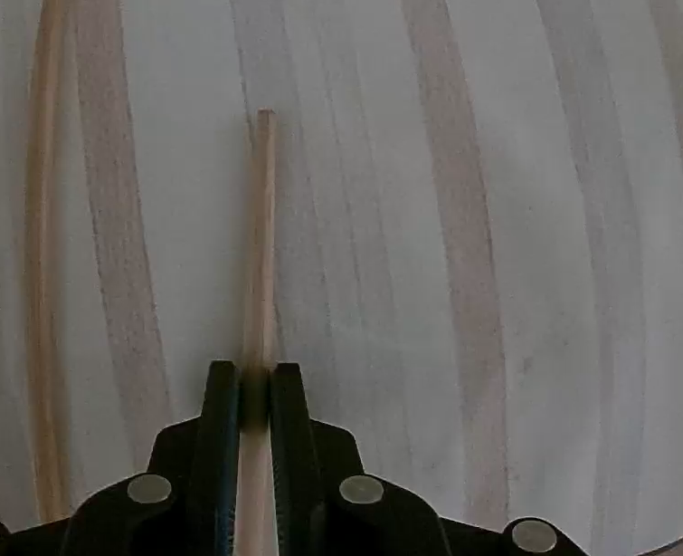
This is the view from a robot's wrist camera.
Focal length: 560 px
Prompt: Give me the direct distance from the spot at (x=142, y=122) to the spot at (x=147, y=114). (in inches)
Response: Approx. 0.1 inches.

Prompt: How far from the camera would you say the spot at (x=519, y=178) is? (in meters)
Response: Approx. 0.156 meters.

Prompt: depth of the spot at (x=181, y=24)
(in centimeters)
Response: Approx. 14.4 centimeters.

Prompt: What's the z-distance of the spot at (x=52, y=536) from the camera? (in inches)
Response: Approx. 2.7 inches.

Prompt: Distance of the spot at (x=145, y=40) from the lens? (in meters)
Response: Approx. 0.144 meters.

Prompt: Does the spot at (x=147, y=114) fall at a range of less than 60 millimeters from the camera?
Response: No.

